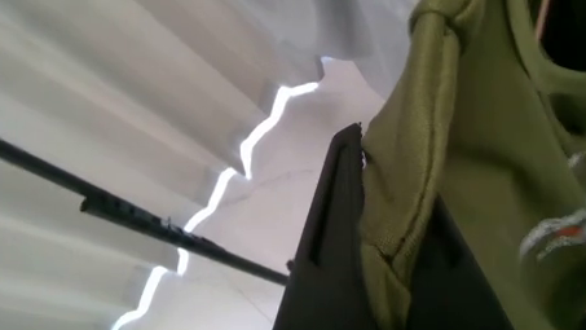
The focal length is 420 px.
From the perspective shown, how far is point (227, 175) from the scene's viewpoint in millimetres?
1605

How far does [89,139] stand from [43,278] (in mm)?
444

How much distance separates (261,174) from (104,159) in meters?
0.512

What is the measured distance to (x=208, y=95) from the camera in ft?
4.757

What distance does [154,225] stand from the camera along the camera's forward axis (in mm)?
703

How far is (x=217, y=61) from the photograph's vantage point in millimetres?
1412

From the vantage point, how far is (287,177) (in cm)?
147.3

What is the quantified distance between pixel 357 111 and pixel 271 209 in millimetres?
444

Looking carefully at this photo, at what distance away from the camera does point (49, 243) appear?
1.298 meters

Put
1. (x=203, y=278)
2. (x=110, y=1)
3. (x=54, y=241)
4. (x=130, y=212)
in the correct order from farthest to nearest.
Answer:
(x=203, y=278) > (x=54, y=241) > (x=110, y=1) > (x=130, y=212)

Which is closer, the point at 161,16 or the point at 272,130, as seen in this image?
the point at 161,16

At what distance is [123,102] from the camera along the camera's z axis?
128.0 centimetres

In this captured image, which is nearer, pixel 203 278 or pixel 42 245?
pixel 42 245

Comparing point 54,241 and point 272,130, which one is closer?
point 54,241

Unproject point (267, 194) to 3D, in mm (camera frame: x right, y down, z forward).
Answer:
(-85, 102, 1492)

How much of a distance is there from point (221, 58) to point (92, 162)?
1.676 ft

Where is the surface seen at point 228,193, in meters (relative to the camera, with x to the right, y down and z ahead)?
(-0.234, 0.104, 1.593)

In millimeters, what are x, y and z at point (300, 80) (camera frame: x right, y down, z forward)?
(34, -328, 1628)

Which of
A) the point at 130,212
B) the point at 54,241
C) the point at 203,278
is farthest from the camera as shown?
the point at 203,278

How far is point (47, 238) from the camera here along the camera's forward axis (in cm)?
128.7

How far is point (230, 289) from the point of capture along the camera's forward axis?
1.391m

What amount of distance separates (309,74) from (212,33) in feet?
1.401

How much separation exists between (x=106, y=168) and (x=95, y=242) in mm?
241
